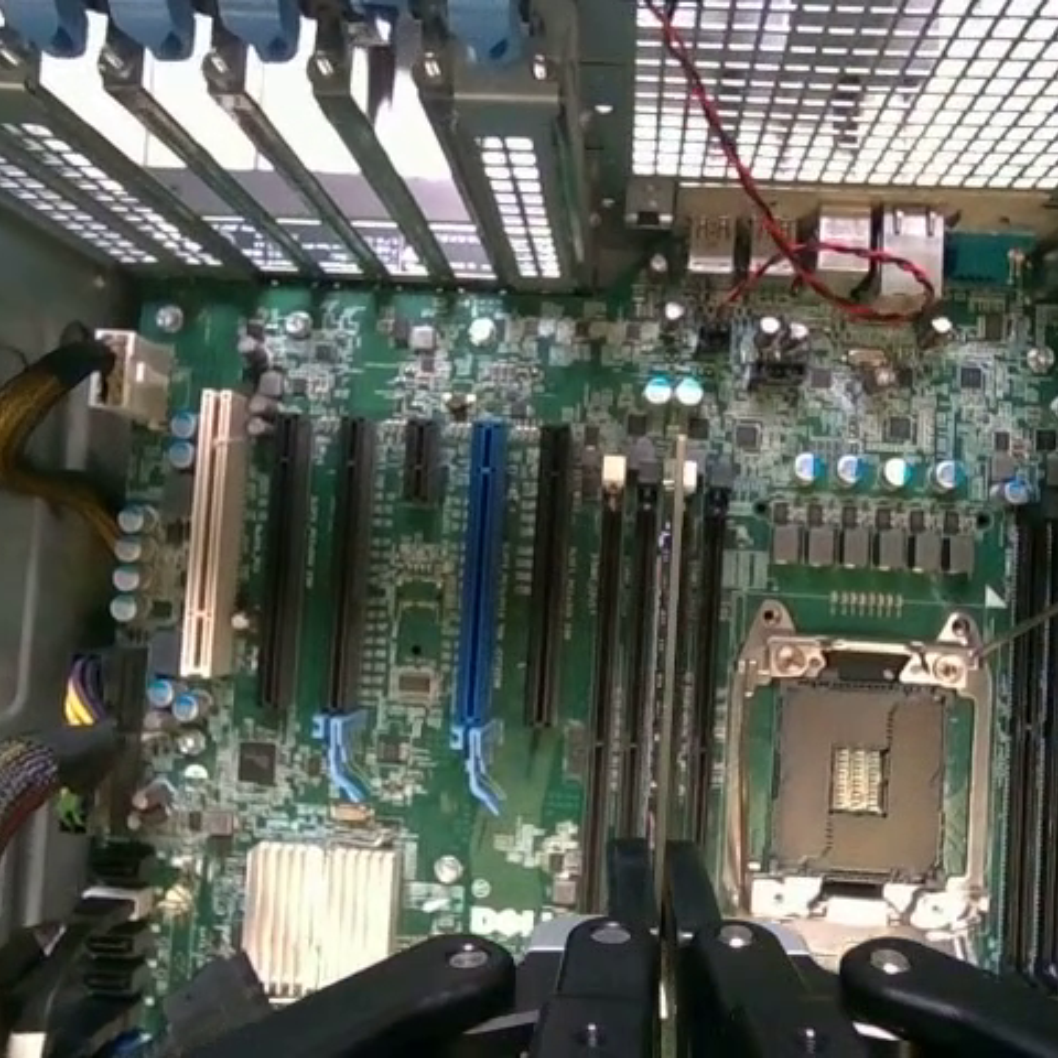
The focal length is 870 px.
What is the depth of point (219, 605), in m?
0.26
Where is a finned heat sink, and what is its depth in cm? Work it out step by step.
Pixel: (318, 911)
Edge pixels: (244, 917), (396, 926)
Size in the image = sqrt((396 - 244)**2 + (926 - 917)**2) = 152 px
True size ~ 4.5 cm
Distance = focal length * true size / size in the image = 870 * 4.5 / 152 = 25.8 cm
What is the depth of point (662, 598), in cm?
26.1
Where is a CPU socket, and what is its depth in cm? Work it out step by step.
Pixel: (854, 774)
Edge pixels: (725, 778), (987, 790)
Size in the image = sqrt((987 - 725)**2 + (790 - 778)**2) = 262 px
True size ~ 7.8 cm
Distance = focal length * true size / size in the image = 870 * 7.8 / 262 = 25.9 cm
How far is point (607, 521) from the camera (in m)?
0.26
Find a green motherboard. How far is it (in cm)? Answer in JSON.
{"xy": [413, 638], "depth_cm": 26.8}
